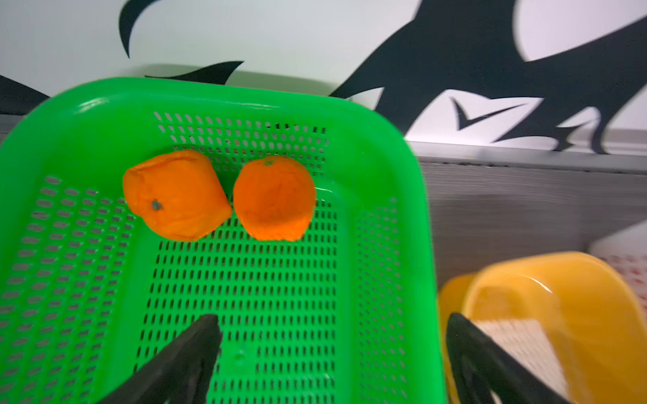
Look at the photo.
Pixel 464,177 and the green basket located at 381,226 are 7 inches apart.
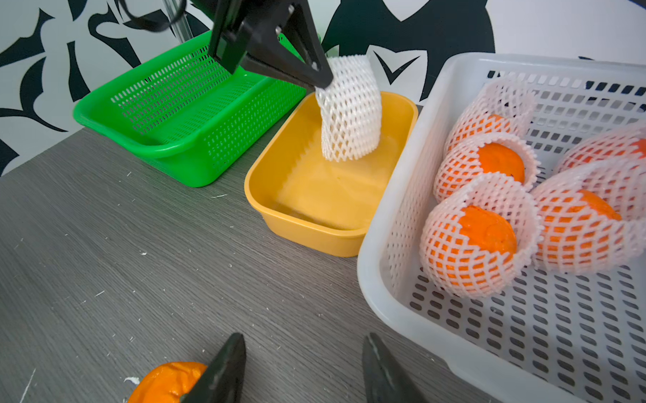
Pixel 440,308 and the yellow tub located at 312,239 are 5 inches apart.
